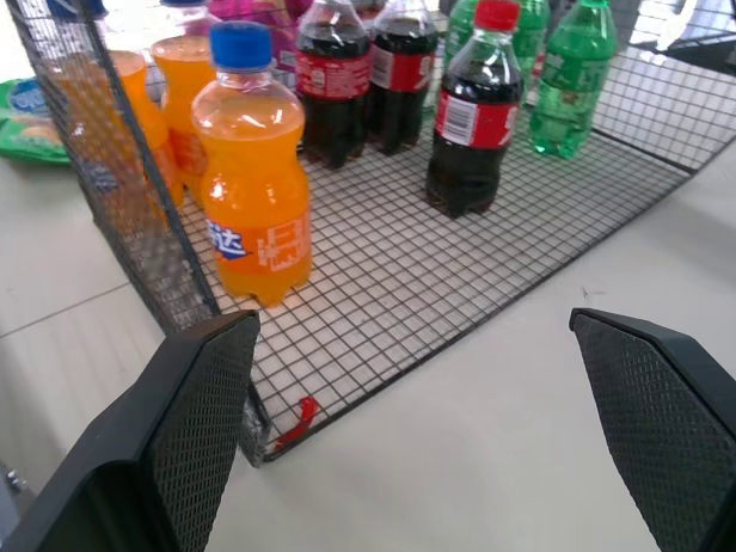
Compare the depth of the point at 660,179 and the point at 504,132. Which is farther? point at 660,179
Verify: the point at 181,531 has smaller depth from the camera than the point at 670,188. Yep
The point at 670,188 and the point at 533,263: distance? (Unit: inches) 7.6
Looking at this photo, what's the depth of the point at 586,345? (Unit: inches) 3.9
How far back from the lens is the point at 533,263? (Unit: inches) 13.7
